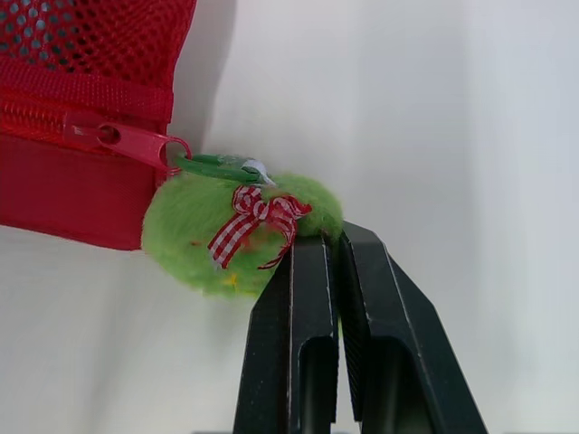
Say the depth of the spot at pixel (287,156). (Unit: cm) about 13.9 cm
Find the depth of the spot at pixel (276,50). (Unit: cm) about 14.8 cm
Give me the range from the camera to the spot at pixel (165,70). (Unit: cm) about 12.8 cm
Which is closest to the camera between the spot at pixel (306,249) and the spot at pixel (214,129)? the spot at pixel (306,249)
